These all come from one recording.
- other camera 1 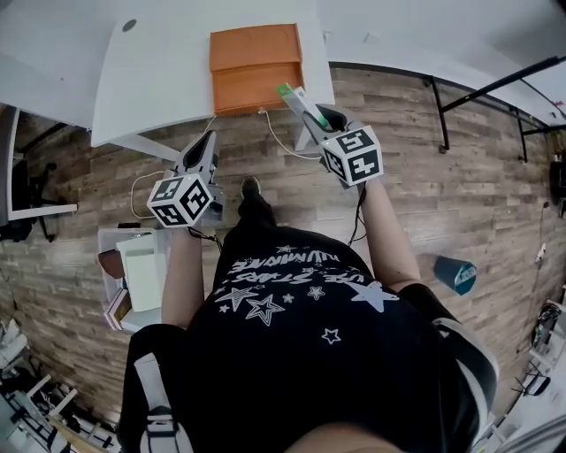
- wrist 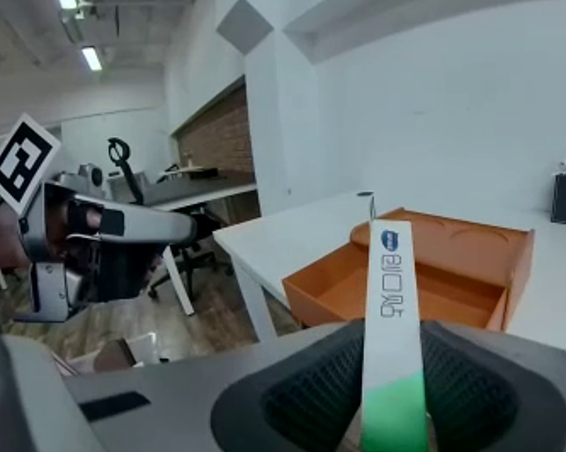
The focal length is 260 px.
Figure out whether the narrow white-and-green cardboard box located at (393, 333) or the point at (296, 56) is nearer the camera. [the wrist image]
The narrow white-and-green cardboard box located at (393, 333).
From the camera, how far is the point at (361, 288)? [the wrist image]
0.418 m.
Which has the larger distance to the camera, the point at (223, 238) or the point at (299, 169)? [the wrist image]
The point at (299, 169).
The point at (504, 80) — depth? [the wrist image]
0.470 m.
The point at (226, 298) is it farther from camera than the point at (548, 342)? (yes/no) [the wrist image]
Yes.
